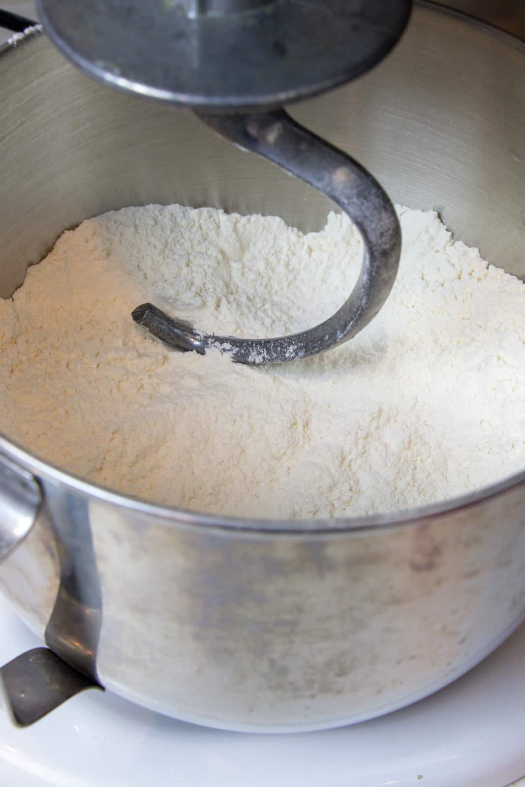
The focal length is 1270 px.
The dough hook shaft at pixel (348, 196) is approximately 0.093 m in width.
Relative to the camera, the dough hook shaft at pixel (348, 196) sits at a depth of 0.464 m.
